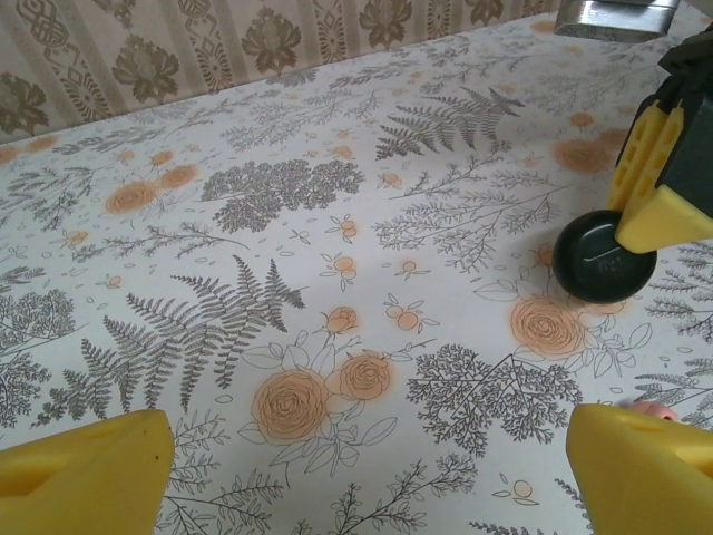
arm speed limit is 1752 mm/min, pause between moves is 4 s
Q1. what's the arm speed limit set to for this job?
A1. 1752 mm/min

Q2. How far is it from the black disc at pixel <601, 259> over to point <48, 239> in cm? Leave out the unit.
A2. 37.9

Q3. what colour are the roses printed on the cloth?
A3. pale orange or peach

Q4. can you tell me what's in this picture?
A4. a white surface covered in grey fern and orange flower prints, with yellow gripper fingers at the bottom corners and a yellow and black device with a round black part on the right.

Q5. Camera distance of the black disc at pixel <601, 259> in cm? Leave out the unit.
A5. 22.0

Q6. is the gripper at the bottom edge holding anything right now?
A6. no, there's nothing between its yellow fingers.

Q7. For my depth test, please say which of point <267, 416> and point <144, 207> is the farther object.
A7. point <144, 207>

